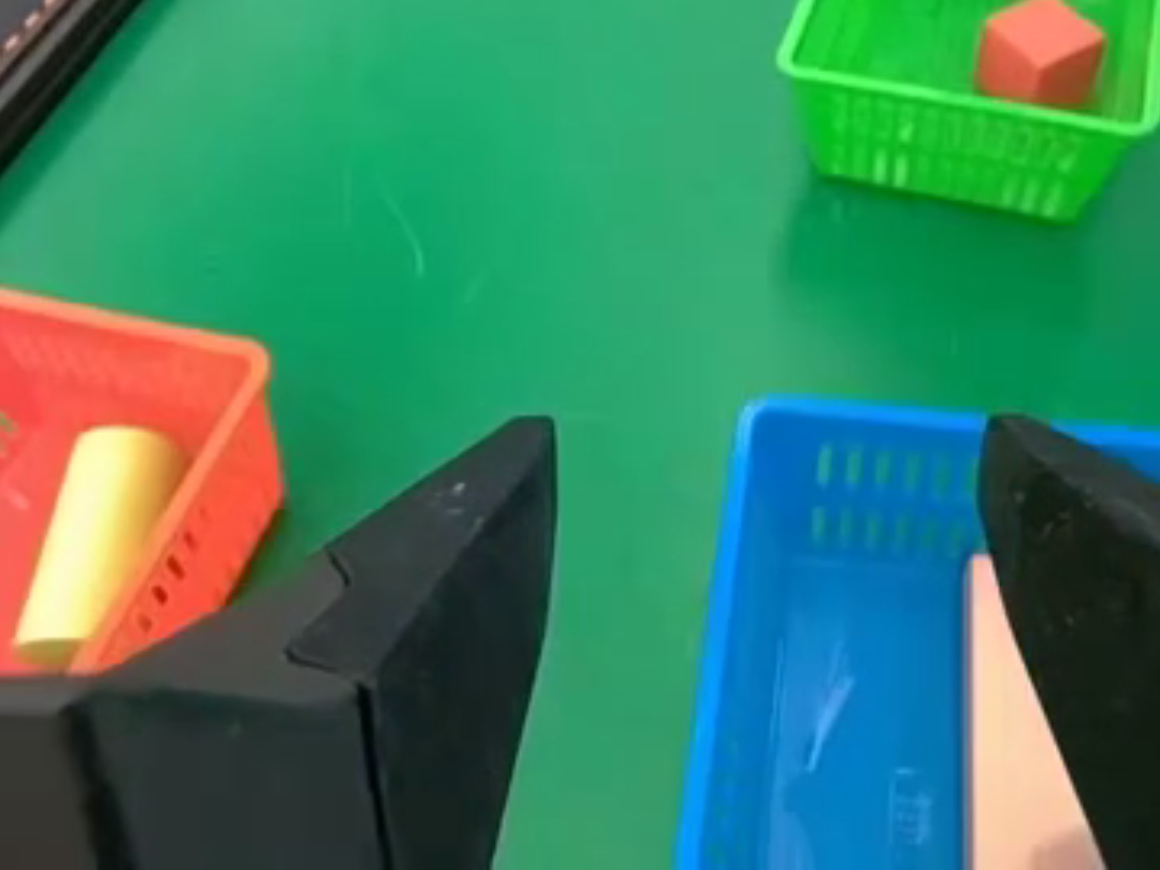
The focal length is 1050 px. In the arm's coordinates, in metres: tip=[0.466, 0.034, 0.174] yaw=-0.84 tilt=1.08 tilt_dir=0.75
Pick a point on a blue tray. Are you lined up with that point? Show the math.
Blue tray: at (826, 646)
Where the gripper would land, going straight down: below the image
Offset right in the image ≈ 0.019 m
Offset up in the image ≈ 0.054 m
Image right, in the arm's axes = (cos(yaw), sin(yaw)) = (cos(-0.84), sin(-0.84)) = (0.667, -0.745)
Image up, in the arm's axes = (-sin(yaw), cos(yaw)) = (0.745, 0.667)
Move = offset right × image right + offset up × image up = 0.019 × (0.667, -0.745) + 0.054 × (0.745, 0.667) = (0.053, 0.022) m
Target = tip + move = (0.466, 0.034) + (0.053, 0.022) = (0.519, 0.056) m
Length of the move = √(0.053² + 0.022²) = 0.057 m
Lined up (within 0.02 m)? 0.057 ≥ 0.02, so no
